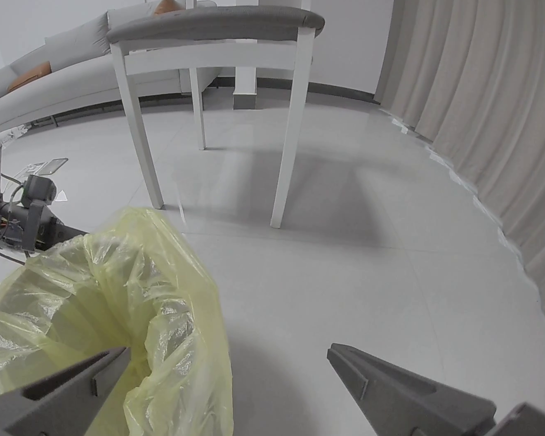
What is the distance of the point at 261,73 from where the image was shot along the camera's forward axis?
68.96 inches

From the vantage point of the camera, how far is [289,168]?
44.0cm

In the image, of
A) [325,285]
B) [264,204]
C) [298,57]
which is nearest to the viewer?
[298,57]

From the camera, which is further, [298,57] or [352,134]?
[352,134]

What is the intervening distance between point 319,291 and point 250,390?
0.773ft

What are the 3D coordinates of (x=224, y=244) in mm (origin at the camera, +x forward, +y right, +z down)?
(487, -112, 62)

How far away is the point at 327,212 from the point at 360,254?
0.515 ft

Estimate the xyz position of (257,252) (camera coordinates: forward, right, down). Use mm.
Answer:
(484, -34, 78)

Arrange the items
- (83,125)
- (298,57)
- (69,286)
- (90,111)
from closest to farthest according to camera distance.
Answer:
(69,286), (298,57), (83,125), (90,111)

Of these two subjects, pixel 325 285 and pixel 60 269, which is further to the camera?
pixel 325 285

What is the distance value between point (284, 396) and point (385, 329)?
0.799 feet

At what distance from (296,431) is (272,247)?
0.37 meters

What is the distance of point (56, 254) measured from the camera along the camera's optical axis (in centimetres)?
14.5

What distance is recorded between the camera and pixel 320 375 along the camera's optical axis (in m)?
0.31

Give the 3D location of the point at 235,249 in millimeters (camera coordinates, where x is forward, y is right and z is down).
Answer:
(480, -83, 72)

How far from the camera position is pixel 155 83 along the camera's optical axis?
103.5cm

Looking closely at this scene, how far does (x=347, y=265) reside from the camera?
0.49 metres

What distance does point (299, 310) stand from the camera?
1.296ft

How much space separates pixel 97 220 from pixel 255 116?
38.81 inches

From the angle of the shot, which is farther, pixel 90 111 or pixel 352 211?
pixel 90 111

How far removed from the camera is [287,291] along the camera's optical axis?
16.58 inches

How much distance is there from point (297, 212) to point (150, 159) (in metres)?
0.41

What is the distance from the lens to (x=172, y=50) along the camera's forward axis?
11.15 inches
